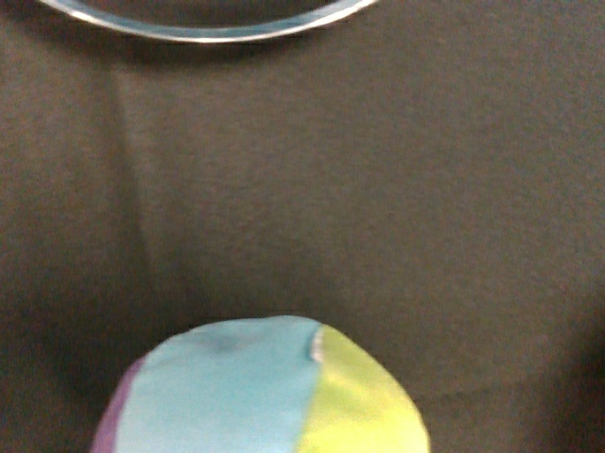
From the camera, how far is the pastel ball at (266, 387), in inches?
Around 6.0 inches.
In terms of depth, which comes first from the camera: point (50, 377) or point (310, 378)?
Point (310, 378).
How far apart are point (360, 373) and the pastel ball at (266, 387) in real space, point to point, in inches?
Around 1.2 inches.
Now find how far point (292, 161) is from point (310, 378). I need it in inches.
Around 4.1 inches.
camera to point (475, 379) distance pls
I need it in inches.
Around 9.2 inches.
